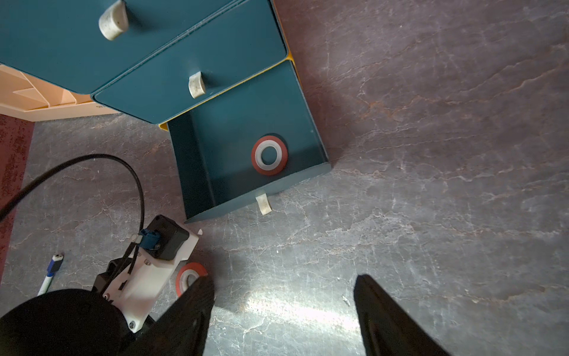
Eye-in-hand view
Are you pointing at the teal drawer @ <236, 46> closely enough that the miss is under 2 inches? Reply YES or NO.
NO
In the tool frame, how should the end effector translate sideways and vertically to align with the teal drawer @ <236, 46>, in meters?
0.043 left, then 0.104 up
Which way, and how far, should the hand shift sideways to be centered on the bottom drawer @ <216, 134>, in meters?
0.105 left
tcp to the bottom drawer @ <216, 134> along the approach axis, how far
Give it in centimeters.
24.8
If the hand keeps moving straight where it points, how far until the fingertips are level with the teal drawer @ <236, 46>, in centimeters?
15.1
